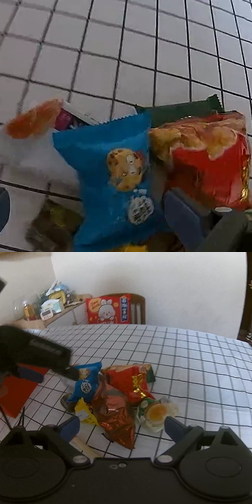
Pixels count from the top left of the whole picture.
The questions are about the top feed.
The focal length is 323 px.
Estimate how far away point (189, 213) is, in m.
0.115
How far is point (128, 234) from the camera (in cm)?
18.0
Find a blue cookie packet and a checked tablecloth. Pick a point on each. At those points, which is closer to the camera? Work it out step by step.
Blue cookie packet: at (121, 181), depth ≈ 17.6 cm
Checked tablecloth: at (177, 23), depth ≈ 35.2 cm
Depths: 17.6 < 35.2
Closer to the camera: blue cookie packet
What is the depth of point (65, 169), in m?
0.213
